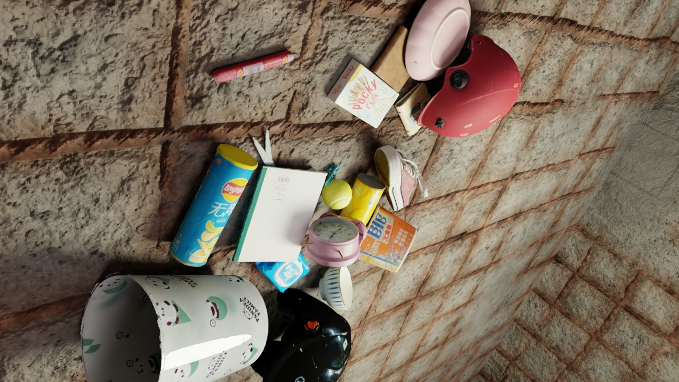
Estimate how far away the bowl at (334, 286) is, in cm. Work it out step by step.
Edge pixels: (338, 267), (338, 311)
Physical size ≈ 11.4 cm
Size in the image = 311 − 267 = 44 px
Focal length ≈ 490 px
Depth = focal length × physical size ÷ size in the image = 490 × 11.4 ÷ 44 = 127.0 cm
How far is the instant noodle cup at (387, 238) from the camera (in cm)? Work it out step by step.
Edge pixels: (396, 216), (376, 266)
Physical size ≈ 13.3 cm
Size in the image = √((396 − 376)² + (266 − 216)²) = 54 px
Depth = focal length × physical size ÷ size in the image = 490 × 13.3 ÷ 54 = 120.7 cm
